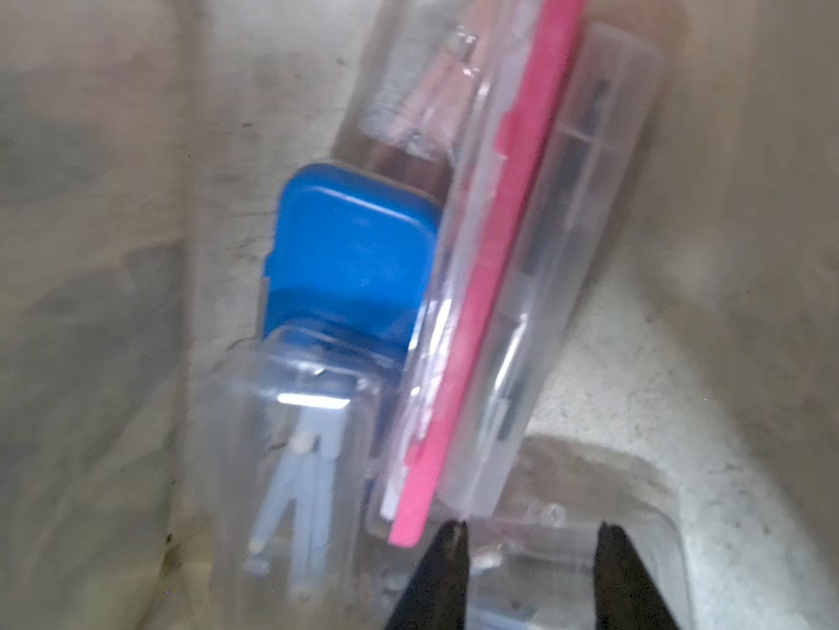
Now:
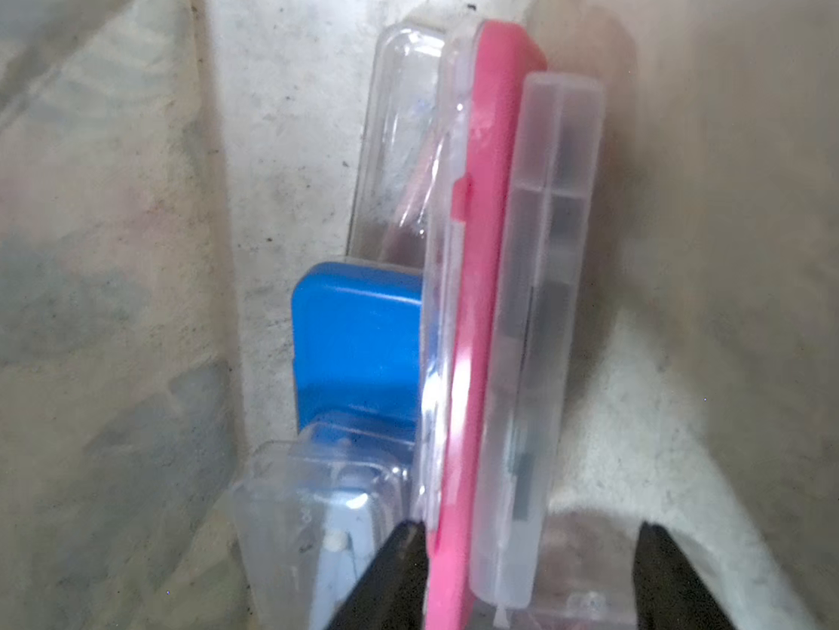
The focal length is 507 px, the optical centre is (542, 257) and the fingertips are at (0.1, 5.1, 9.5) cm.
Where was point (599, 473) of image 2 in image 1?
[564, 405]
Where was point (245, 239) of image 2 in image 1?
[219, 119]
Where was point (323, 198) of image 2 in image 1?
[311, 93]
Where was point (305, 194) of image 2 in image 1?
[292, 84]
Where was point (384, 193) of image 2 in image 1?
[380, 101]
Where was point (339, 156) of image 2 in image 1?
[335, 51]
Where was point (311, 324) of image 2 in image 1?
[299, 226]
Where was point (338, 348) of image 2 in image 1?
[322, 255]
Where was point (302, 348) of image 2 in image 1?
[283, 249]
